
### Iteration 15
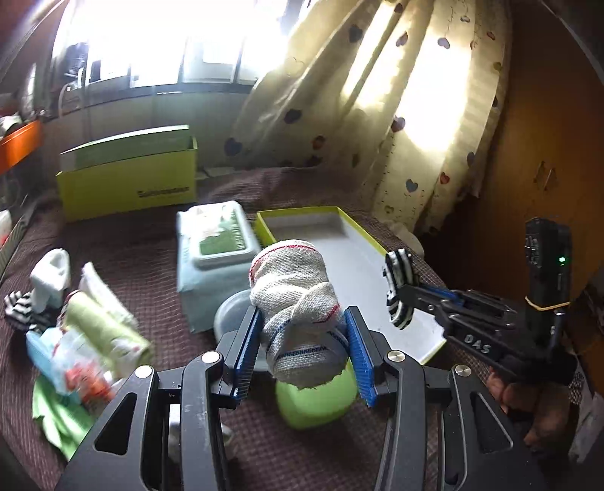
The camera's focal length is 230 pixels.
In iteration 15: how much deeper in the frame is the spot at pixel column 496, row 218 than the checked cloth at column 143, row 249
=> 42.6 centimeters

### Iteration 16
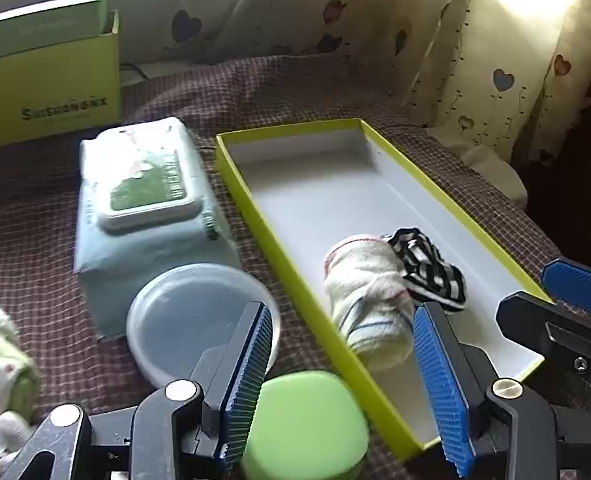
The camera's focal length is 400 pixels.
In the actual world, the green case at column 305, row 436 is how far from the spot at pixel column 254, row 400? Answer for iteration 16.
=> 6.6 centimeters
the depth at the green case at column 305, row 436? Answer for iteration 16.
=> 14.8 centimeters

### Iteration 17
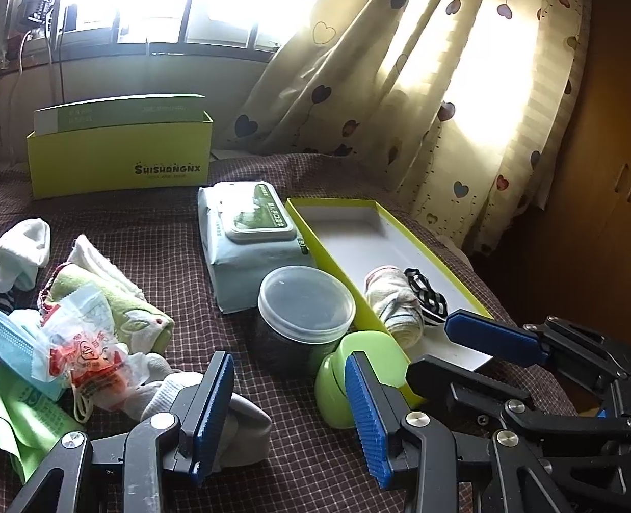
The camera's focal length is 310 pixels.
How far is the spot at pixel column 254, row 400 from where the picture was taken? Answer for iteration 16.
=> 9.6 centimeters

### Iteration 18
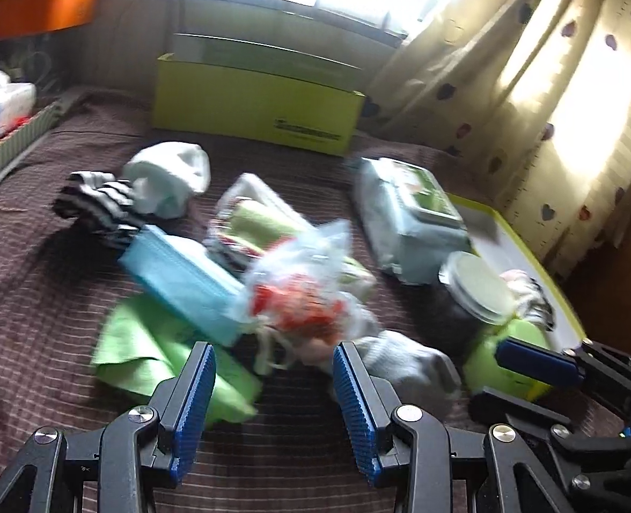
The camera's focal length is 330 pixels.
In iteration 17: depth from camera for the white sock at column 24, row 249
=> 19.0 centimeters
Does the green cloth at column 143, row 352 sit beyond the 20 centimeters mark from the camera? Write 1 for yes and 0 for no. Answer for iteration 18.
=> 0
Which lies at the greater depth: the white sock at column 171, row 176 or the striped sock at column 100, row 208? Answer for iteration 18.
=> the white sock
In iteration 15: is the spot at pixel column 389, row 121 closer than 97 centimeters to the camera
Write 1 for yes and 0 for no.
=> 1
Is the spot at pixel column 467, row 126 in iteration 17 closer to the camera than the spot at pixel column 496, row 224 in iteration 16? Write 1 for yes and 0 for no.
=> 0
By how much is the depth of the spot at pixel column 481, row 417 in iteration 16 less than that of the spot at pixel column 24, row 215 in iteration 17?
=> 20.1 centimeters
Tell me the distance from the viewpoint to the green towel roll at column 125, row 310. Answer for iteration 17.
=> 18.2 centimeters
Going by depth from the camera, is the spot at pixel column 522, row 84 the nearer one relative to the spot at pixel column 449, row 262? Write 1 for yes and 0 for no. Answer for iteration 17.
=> 0
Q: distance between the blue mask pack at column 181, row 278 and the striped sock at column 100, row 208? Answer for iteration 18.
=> 8.1 centimeters
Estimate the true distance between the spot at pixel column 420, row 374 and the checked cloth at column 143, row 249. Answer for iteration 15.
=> 33.4 centimeters
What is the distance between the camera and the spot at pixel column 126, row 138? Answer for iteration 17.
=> 34.0 centimeters
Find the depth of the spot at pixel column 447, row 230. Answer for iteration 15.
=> 90.7 centimeters
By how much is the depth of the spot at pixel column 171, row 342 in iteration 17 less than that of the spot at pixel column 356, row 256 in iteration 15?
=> 13.9 centimeters
